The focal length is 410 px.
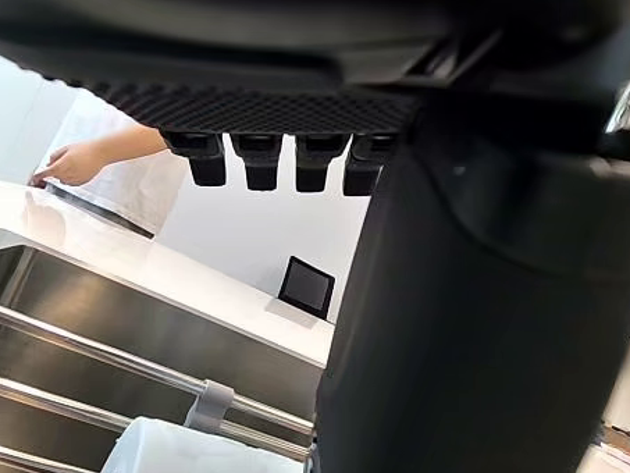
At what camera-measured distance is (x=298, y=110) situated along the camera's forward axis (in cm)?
7.1

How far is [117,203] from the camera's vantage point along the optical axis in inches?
37.71

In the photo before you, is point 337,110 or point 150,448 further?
point 150,448

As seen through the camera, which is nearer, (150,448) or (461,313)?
(461,313)

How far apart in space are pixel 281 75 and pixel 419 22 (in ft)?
0.06

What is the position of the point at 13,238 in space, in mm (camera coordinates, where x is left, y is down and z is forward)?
(207, 1, 270)

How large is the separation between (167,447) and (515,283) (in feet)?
0.31

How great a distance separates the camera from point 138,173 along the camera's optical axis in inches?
38.69

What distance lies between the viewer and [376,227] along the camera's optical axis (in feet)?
0.21

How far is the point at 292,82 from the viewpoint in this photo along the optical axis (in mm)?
56

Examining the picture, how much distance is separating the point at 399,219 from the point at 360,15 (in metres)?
0.03

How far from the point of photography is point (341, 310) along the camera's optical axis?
74 mm

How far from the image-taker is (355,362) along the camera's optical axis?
0.205 ft

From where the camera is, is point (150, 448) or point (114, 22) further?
point (150, 448)

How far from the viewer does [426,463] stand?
0.06 meters

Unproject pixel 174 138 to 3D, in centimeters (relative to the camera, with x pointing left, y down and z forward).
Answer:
(4.1, -2.9, 11.9)

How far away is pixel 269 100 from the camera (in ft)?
0.23

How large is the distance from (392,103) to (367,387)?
0.04 metres

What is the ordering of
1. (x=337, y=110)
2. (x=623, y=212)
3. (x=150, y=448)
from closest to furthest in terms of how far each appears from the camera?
1. (x=623, y=212)
2. (x=337, y=110)
3. (x=150, y=448)

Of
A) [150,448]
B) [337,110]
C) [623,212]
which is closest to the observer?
[623,212]

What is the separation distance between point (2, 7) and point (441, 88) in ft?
0.17

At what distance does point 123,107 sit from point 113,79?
0.02 m

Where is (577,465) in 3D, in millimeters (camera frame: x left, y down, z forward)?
(-33, 29, 53)
